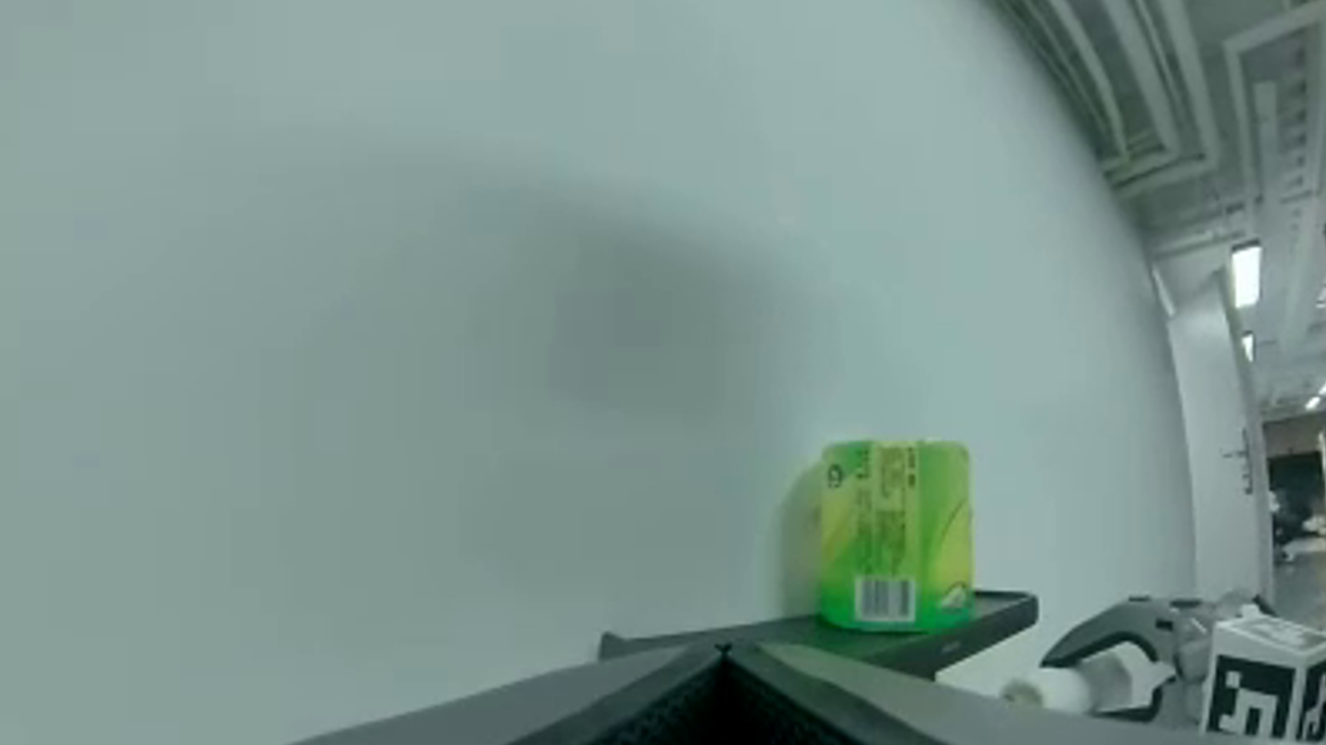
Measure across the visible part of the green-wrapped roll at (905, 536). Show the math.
Physical size: about 8.4 cm
Opposite edges: (819, 536), (970, 536)
Size in the image = 970 - 819 = 151 px
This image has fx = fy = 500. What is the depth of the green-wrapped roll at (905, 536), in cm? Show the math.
Distance from the camera = focal length * physical size / size in the image = 500 * 8.4 / 151 = 27.8 cm
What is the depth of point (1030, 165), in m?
0.87
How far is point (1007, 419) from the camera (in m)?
0.54
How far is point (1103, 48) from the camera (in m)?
1.34
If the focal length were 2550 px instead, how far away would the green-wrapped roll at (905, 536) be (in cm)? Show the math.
Distance from the camera = focal length * physical size / size in the image = 2550 * 8.4 / 151 = 141.9 cm
